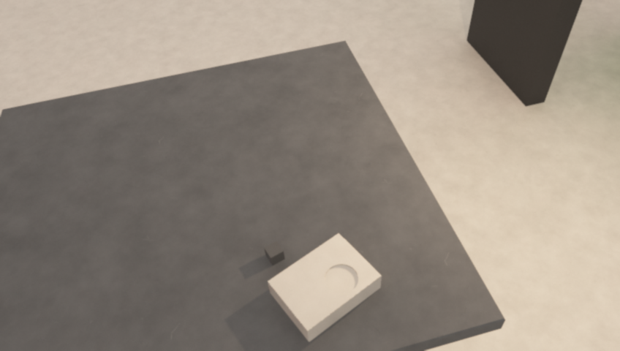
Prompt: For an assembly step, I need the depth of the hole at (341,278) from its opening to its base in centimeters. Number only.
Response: 0.3

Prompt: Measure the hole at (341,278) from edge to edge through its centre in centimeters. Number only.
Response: 4.6

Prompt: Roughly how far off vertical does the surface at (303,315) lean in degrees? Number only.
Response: 90

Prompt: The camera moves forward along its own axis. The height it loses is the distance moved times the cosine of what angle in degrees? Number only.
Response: 43

